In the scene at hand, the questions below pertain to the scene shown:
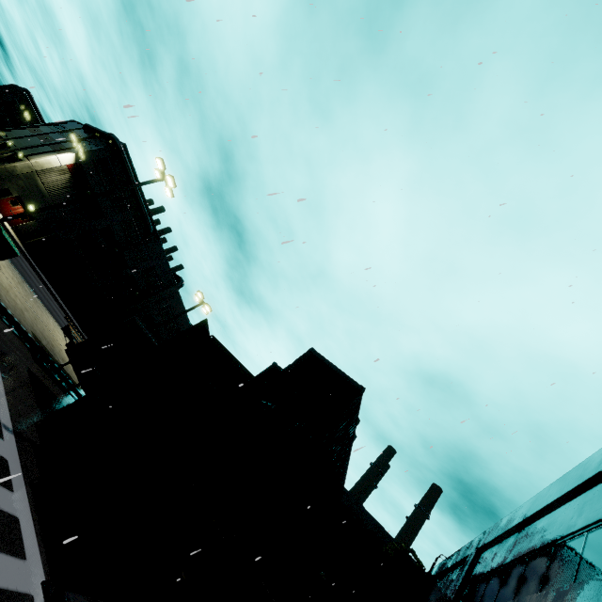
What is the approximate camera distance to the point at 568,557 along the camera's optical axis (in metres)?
7.36

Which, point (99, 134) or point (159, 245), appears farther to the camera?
point (159, 245)

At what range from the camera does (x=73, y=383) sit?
52.1ft

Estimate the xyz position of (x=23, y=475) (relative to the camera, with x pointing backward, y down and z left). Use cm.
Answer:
(-653, 379, 603)

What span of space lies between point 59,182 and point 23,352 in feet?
108

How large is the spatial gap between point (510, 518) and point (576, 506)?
4548 millimetres

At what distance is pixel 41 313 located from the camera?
760 inches

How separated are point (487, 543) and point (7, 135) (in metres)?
68.0

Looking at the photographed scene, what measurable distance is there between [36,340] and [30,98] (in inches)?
3911

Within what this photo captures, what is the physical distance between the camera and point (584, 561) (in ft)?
22.0

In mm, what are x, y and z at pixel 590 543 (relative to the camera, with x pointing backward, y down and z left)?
(-6918, 5567, -6648)

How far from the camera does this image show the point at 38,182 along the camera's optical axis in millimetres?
33750

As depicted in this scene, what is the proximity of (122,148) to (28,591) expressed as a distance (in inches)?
1699

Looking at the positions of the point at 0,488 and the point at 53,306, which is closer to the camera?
the point at 0,488

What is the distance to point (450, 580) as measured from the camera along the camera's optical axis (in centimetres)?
1512

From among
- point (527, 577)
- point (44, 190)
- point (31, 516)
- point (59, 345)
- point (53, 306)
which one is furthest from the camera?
point (44, 190)

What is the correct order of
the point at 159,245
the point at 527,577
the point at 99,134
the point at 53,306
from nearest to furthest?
1. the point at 527,577
2. the point at 53,306
3. the point at 99,134
4. the point at 159,245

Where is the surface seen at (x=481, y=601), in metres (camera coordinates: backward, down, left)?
(-10.51, 10.49, -6.29)

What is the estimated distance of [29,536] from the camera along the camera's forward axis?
5.52 meters

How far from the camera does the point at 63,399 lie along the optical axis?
43.9ft

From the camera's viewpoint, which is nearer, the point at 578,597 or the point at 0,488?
the point at 0,488

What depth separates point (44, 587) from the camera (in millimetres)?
5023

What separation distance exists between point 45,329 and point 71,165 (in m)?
27.6
